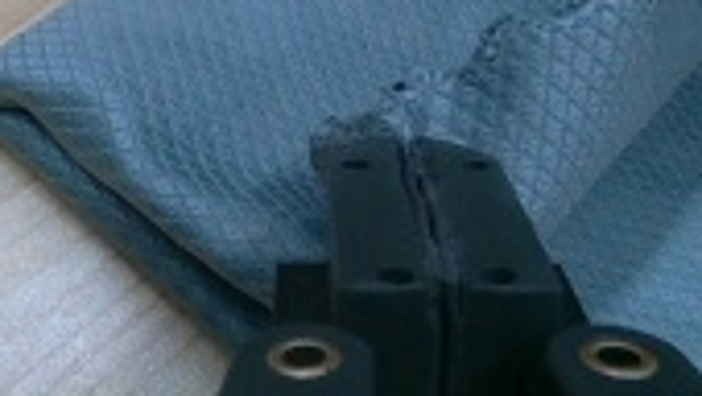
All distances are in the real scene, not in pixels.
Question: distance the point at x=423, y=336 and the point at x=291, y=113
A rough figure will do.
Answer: 7 centimeters

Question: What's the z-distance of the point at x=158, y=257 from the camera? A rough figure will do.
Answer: 13 centimeters

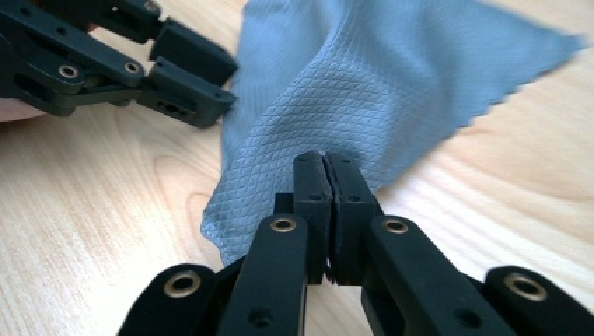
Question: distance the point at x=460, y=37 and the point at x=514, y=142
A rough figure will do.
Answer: 7 centimeters

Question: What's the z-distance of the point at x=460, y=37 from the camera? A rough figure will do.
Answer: 18 centimeters

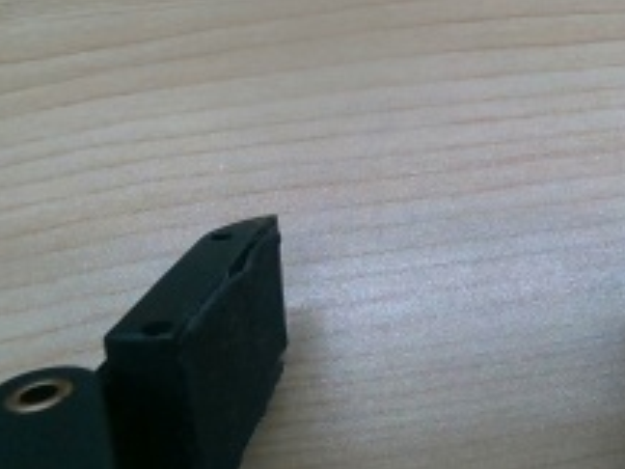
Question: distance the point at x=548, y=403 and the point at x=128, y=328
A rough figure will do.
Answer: 7 centimeters

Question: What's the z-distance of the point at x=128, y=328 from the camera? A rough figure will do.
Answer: 7 centimeters

